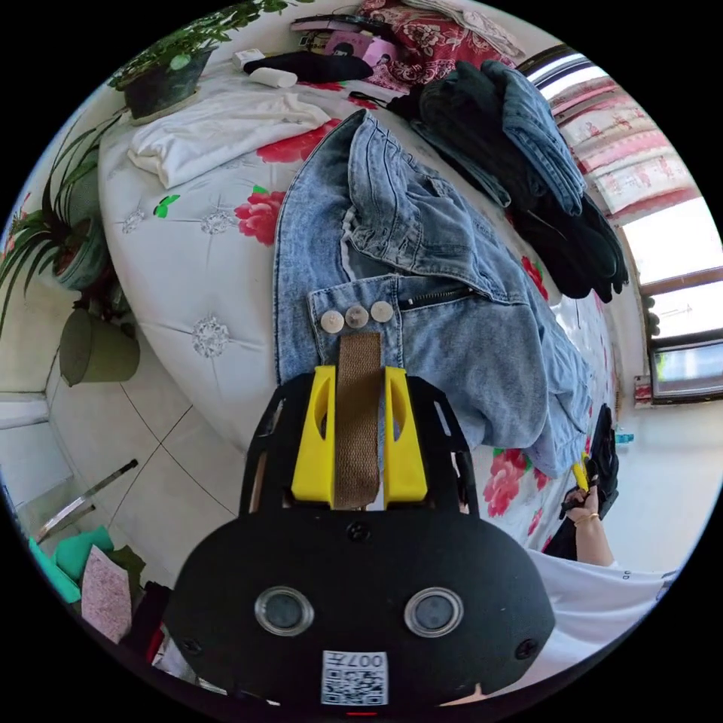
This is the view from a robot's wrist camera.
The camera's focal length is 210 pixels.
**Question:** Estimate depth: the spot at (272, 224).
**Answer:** around 232 mm

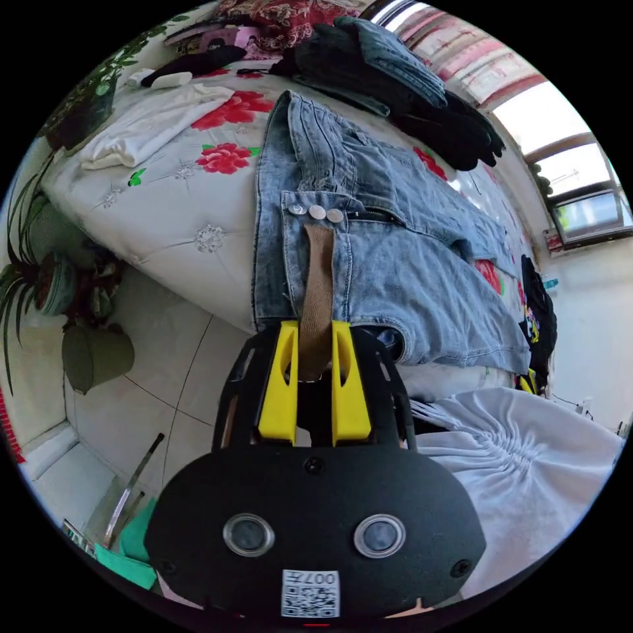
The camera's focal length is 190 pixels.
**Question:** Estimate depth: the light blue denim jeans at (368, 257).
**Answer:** around 256 mm

